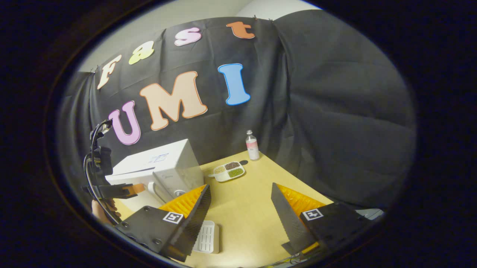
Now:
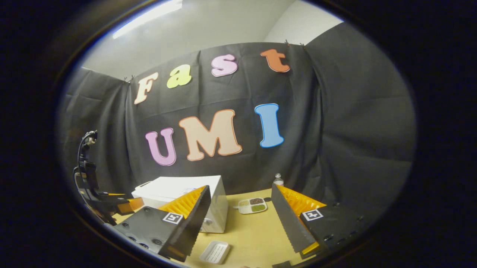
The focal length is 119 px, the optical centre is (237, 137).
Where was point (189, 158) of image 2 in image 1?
[153, 127]
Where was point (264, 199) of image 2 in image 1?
[239, 162]
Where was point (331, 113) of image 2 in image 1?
[297, 73]
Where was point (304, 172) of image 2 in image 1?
[276, 132]
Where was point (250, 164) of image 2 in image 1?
[218, 126]
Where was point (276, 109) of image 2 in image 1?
[240, 68]
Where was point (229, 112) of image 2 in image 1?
[191, 73]
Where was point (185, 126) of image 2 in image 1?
[146, 94]
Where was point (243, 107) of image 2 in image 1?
[205, 68]
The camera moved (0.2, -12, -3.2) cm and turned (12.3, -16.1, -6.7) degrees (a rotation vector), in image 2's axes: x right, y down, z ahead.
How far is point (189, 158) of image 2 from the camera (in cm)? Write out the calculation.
In image 1: (153, 127)
Lens distortion: too large to triangulate
Estimated depth ≈ 72.5 cm
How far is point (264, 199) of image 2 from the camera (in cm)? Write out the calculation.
In image 1: (239, 162)
Lens distortion: too large to triangulate
Estimated depth ≈ 60.2 cm
